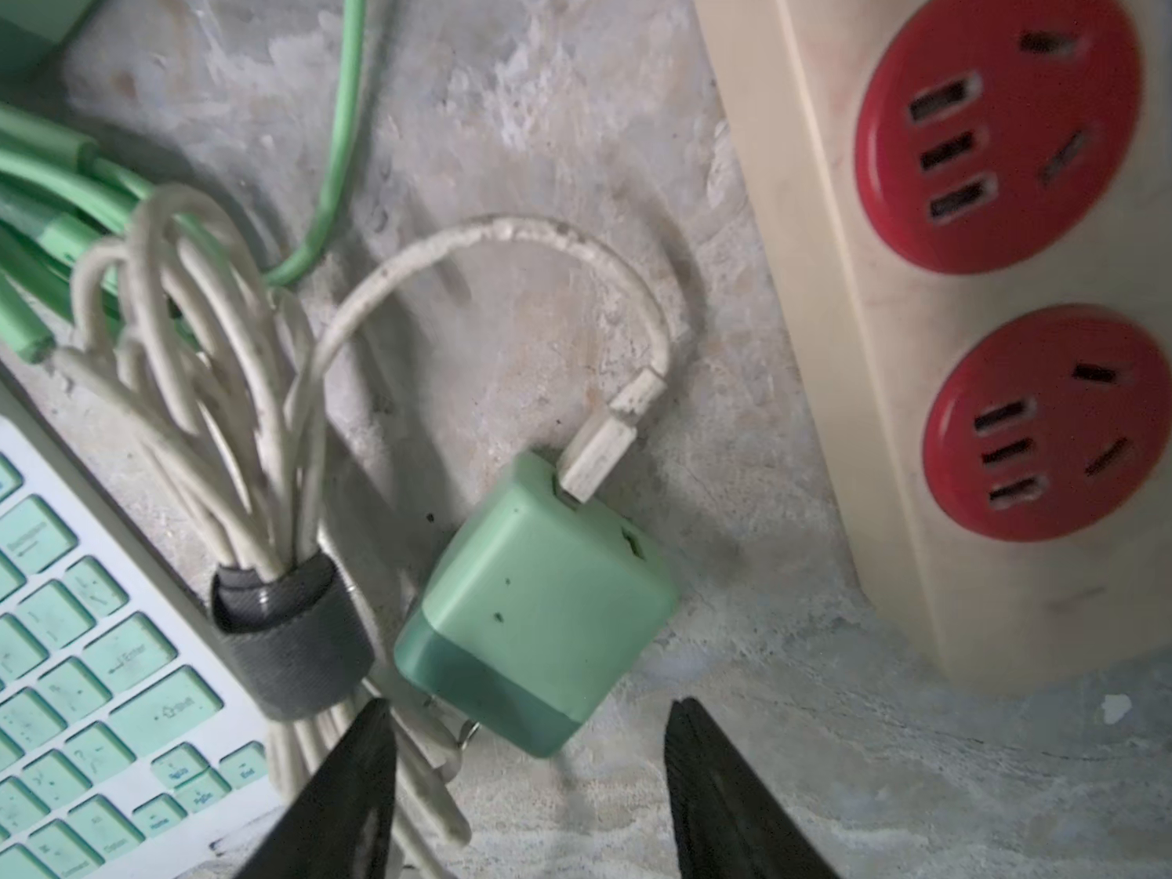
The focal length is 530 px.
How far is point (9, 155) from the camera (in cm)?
8.9
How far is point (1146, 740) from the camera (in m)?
0.14
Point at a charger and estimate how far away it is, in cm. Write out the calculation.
Location: (535, 601)
Opposite edges: (461, 712), (612, 509)
Span in pixels = sqrt((612 - 461)^2 + (712 - 509)^2) = 253 px
Actual span ≈ 5.0 cm
Distance from the camera = focal length * actual span / span in pixels = 530 * 5.0 / 253 = 10.5 cm
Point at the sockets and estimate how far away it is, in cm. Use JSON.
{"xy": [1000, 121], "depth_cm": 7.5}
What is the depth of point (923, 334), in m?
0.09
